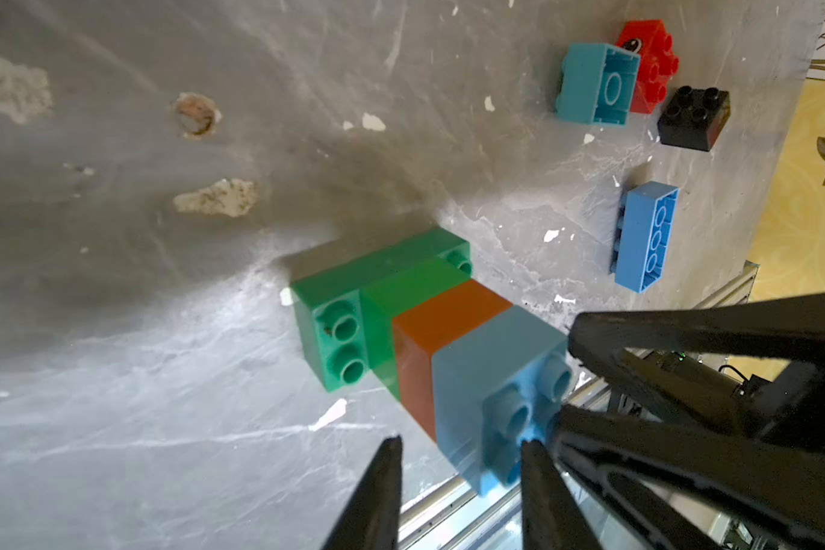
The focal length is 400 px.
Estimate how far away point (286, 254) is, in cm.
13.0
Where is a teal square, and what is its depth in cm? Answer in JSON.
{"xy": [597, 82], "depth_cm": 17.4}
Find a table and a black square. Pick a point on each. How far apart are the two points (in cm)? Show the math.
Table: pixel (62, 446), depth: about 10.5 cm
Black square: pixel (693, 118), depth: about 25.3 cm
Gap in the image plane: about 27.9 cm
Depth gap = 25.3 - 10.5 = 14.8 cm
Total distance = sqrt(gap in the image plane^2 + depth gap^2) = sqrt(27.9^2 + 14.8^2) = 31.6 cm
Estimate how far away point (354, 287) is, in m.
0.13
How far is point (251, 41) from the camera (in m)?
0.11
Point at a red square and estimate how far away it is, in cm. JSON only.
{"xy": [653, 61], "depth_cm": 20.5}
